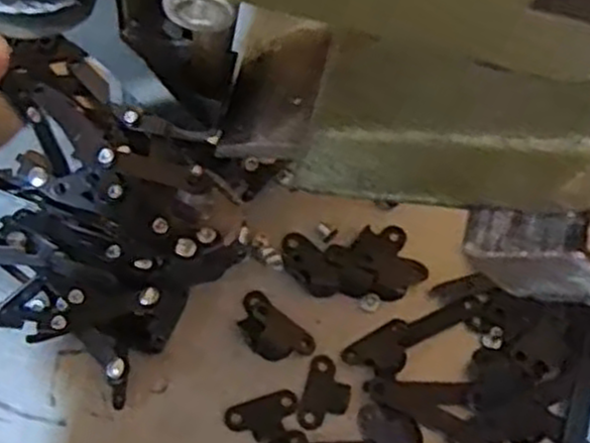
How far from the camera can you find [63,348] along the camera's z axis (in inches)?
12.05

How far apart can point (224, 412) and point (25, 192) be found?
12.1 centimetres

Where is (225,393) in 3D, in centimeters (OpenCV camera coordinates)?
(-2.9, 6.8, 31.3)

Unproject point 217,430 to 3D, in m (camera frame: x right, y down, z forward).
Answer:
(-0.031, 0.082, 0.308)

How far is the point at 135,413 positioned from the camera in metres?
0.305

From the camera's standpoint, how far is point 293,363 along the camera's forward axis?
32.1 cm

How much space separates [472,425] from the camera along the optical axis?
32.2cm

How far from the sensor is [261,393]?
0.315 m

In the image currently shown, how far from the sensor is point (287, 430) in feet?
1.023

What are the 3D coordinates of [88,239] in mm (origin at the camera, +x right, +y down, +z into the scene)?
(-84, 7, 310)

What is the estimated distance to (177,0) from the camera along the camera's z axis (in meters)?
0.134

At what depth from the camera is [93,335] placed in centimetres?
30.1

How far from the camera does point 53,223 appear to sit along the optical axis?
12.42 inches
